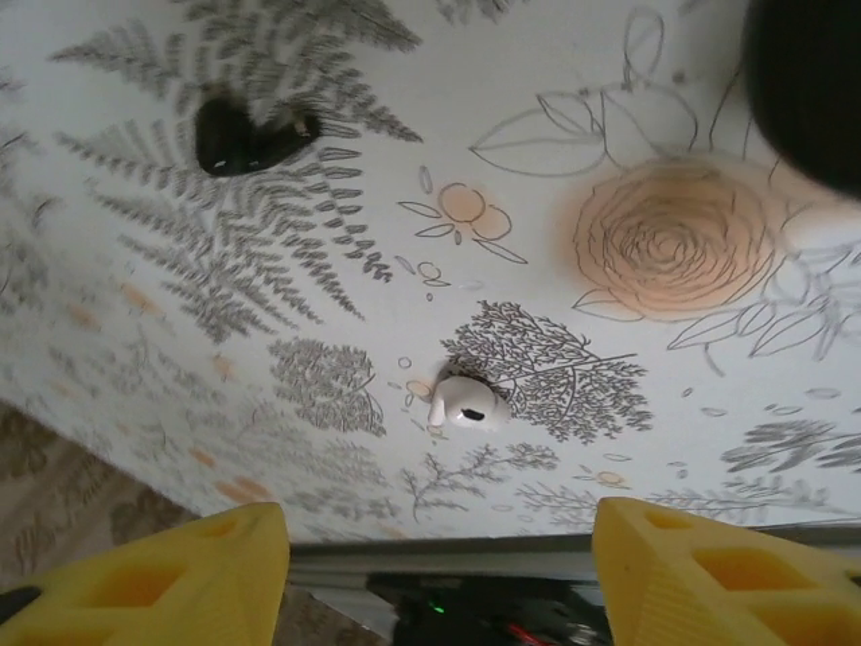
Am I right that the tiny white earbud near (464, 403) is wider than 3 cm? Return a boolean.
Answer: False
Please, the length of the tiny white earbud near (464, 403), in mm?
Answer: 25
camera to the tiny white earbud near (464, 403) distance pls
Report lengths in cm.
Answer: 16
